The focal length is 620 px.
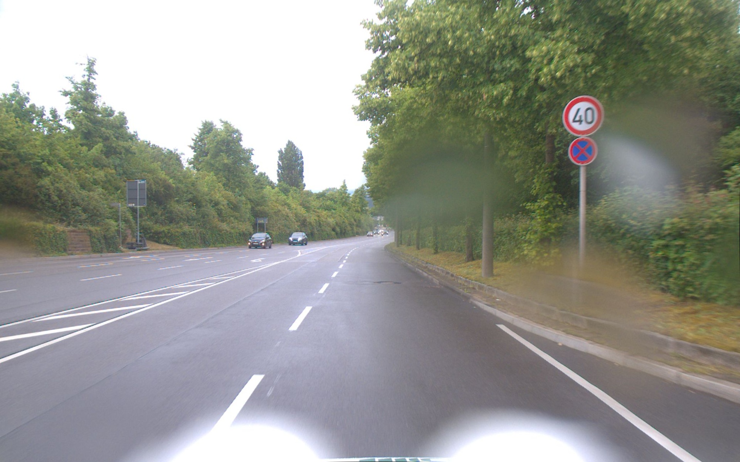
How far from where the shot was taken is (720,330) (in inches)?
272

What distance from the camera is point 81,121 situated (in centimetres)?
4065

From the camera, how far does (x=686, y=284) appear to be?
8797 mm

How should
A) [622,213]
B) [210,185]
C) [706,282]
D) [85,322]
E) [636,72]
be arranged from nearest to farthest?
1. [706,282]
2. [85,322]
3. [622,213]
4. [636,72]
5. [210,185]

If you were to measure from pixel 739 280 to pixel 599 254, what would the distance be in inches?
160

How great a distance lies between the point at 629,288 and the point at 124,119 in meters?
42.9

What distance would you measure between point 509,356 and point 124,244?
3780 cm

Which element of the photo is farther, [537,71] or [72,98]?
[72,98]

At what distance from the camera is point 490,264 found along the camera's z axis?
63.9 feet

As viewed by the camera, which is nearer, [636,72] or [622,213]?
[622,213]

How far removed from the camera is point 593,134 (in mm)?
9685

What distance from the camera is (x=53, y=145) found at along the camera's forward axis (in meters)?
32.6

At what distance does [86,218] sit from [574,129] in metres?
30.5

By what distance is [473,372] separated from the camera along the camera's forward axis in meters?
6.68

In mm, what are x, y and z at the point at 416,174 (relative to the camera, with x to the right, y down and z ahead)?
(1998, -2475, 30708)

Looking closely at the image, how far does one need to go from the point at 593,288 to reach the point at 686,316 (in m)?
3.08

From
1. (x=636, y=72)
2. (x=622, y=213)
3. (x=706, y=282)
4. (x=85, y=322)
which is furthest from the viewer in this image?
(x=636, y=72)

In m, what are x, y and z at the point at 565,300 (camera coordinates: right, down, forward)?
(3.09, 1.15, 10.14)

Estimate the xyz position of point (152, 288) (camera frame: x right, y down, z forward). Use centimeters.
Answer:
(-584, 154, 1627)

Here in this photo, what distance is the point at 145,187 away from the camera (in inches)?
1588

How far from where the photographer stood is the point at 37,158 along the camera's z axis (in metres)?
31.9

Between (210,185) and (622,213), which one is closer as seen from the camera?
(622,213)

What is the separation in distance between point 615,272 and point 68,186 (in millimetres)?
30064
